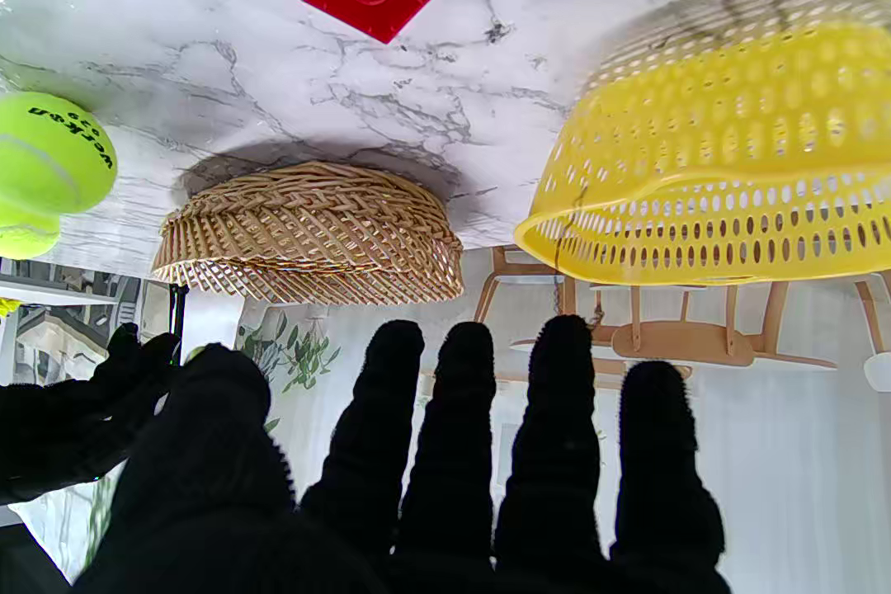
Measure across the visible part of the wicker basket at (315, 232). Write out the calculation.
Actual size ≈ 23.3 cm
Opposite edges: (162, 233), (452, 233)
Apparent size = 452 - 162 = 290 px
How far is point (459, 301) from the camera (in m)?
0.823
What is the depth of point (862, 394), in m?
0.558
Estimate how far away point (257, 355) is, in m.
1.105
